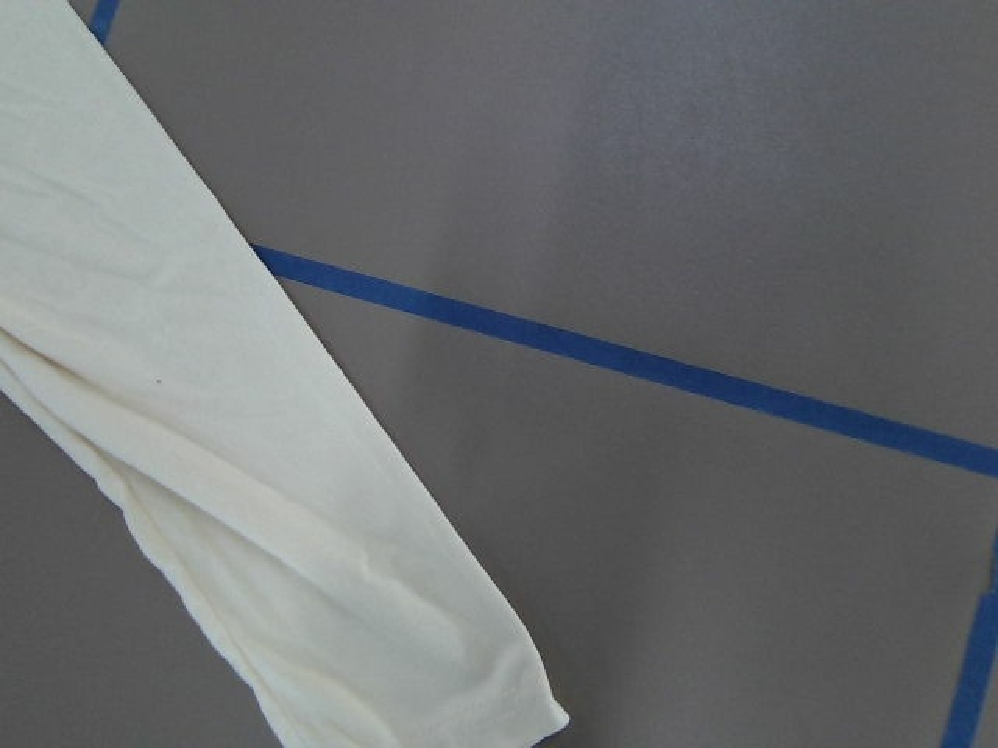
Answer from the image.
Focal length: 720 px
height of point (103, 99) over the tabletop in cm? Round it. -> 0 centimeters.
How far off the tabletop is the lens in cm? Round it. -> 25 centimeters.
